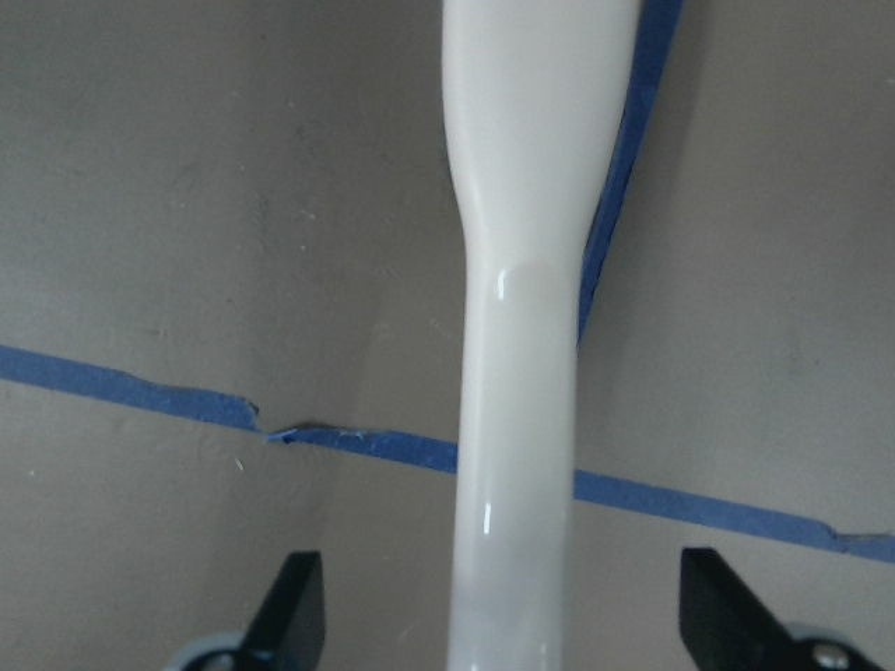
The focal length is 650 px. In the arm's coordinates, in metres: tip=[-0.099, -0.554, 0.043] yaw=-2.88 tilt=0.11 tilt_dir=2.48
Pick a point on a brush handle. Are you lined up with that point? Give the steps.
Brush handle: at (536, 69)
Going straight down, the gripper lands at: (499, 574)
Error right in the picture ≈ 0.004 m
Error up in the picture ≈ 0.115 m
Picture right, in the arm's axes = (cos(yaw), sin(yaw)) = (cos(-2.88), sin(-2.88)) = (-0.966, -0.259)
Picture up, in the arm's axes = (-sin(yaw), cos(yaw)) = (0.259, -0.966)
Move = error right × picture right + error up × picture up = 0.004 × (-0.966, -0.259) + 0.115 × (0.259, -0.966) = (0.026, -0.112) m
Goal = tip + move = (-0.099, -0.554) + (0.026, -0.112) = (-0.073, -0.666) m
Distance to move = √(0.026² + (-0.112)²) = 0.115 m
Lined up (within 0.02 m)? 0.115 ≥ 0.02, so no
